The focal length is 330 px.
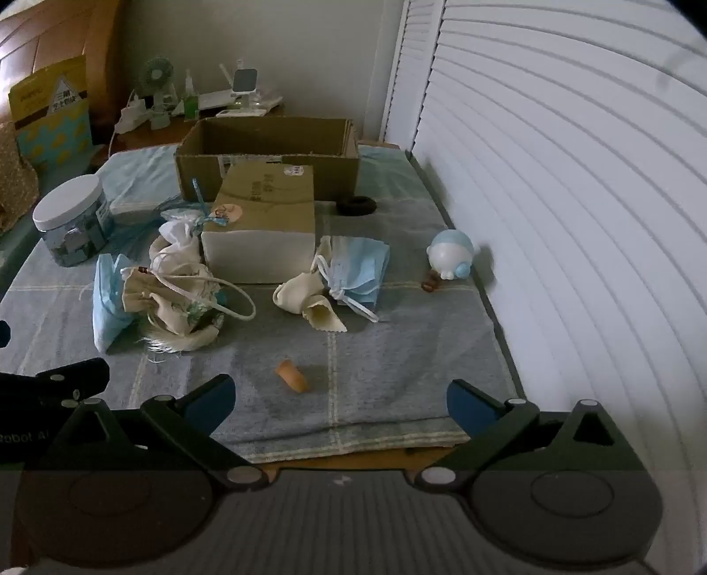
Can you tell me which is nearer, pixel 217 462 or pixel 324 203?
pixel 217 462

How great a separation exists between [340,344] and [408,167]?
0.36 meters

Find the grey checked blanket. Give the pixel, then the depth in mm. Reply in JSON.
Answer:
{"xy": [397, 354], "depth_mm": 257}

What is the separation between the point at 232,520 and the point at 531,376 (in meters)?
0.27

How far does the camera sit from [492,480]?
0.05 meters

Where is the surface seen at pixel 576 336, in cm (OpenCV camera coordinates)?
(16.9, 2.5, 19.6)

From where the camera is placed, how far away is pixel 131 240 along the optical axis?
320 mm

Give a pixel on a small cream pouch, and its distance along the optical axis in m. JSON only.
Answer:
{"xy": [300, 298], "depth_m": 0.258}

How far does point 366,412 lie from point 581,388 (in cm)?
15.9

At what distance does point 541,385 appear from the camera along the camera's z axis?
231 millimetres

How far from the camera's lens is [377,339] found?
26.5cm

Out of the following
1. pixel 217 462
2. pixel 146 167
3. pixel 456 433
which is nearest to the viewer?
pixel 217 462

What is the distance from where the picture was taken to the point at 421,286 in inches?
12.20

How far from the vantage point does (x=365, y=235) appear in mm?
345

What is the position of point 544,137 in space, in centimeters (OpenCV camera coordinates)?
(17.2, -14.1, 21.9)

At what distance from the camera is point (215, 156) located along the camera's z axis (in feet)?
1.09

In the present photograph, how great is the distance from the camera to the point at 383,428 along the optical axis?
21.2 cm

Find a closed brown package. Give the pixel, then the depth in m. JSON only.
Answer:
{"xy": [264, 221], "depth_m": 0.259}

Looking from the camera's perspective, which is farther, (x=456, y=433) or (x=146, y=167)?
(x=146, y=167)

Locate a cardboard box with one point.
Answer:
[264, 151]

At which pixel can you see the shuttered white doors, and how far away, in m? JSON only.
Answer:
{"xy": [552, 221], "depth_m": 0.223}

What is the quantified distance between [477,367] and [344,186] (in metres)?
0.26

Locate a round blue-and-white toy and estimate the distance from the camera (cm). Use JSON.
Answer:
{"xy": [450, 252], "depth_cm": 29.9}
